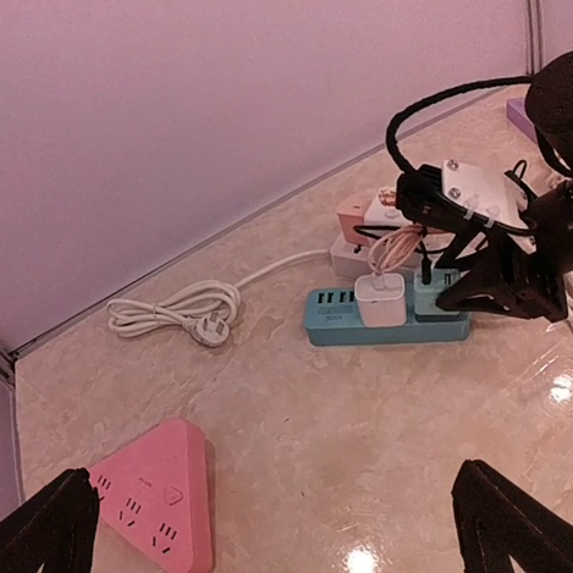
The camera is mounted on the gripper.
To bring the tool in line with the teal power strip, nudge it right.
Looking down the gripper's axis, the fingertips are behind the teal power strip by 28 centimetres.
